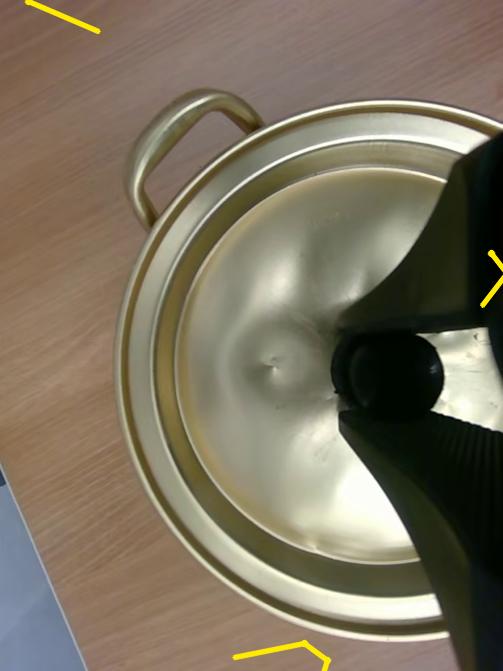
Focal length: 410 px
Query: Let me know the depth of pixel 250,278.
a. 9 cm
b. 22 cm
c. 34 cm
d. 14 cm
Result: d
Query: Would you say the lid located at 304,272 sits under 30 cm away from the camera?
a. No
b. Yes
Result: b
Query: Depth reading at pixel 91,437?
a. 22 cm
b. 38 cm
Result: a
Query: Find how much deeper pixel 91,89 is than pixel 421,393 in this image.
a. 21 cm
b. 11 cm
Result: b
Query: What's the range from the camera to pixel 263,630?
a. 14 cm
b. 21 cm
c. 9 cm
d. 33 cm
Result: b
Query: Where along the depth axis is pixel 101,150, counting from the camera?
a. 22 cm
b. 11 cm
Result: a
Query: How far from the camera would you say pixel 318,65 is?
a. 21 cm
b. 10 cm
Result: a
